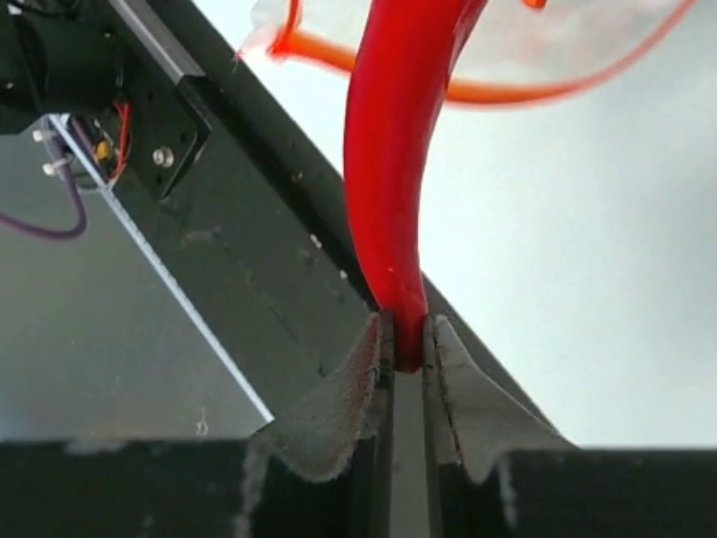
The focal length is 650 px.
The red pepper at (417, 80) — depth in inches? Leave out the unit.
3.4
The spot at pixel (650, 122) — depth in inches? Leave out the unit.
11.2
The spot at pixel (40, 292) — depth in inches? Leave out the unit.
23.5
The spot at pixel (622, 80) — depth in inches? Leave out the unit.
11.3
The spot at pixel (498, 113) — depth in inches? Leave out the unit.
12.9
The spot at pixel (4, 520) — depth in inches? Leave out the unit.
1.3
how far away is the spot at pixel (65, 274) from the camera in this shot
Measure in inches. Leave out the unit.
22.5
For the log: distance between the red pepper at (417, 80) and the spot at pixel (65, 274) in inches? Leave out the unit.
21.6
